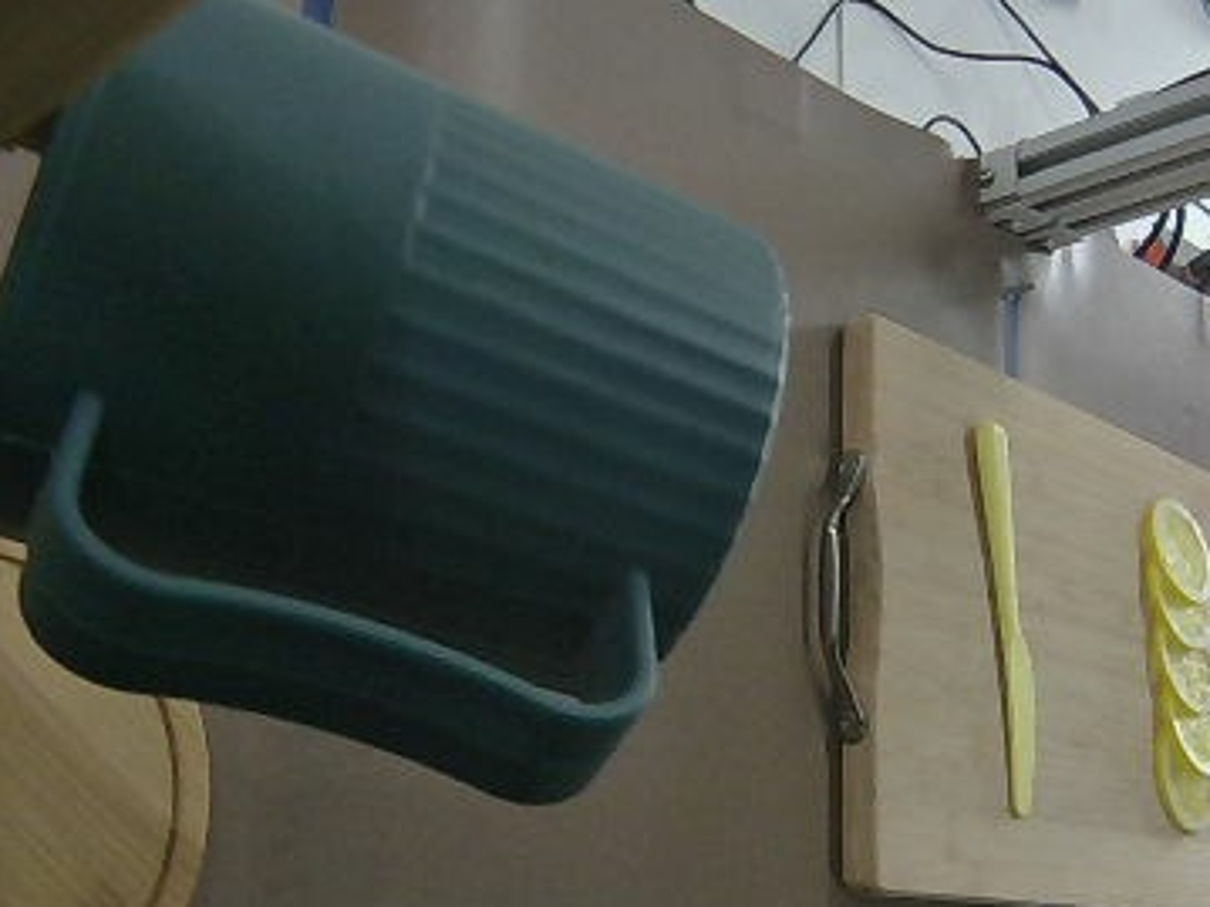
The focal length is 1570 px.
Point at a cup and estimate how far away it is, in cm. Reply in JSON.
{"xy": [369, 413], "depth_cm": 19.1}
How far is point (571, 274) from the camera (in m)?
0.202
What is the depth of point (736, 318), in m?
0.212
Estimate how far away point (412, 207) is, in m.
0.194
